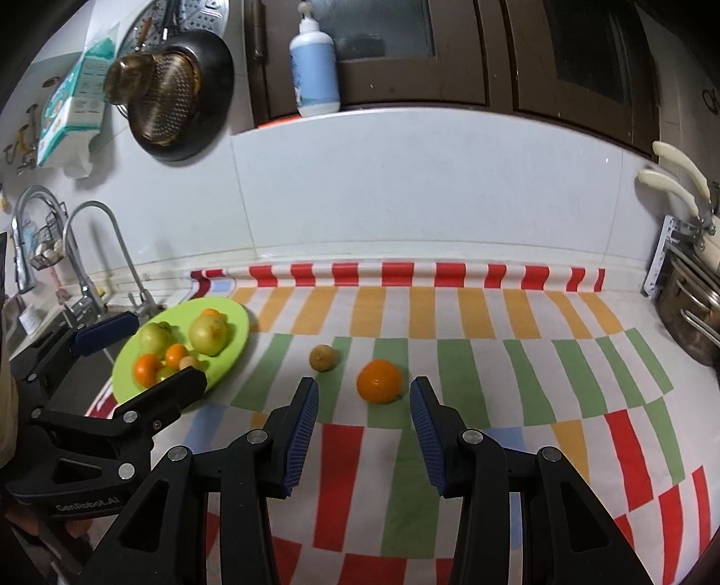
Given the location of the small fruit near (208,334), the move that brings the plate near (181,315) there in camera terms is 4.2 inches right, 0.7 inches down and 3.3 inches back.
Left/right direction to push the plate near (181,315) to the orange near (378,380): right.
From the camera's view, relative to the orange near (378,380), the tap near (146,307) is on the left.
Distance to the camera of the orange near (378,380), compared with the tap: closer.
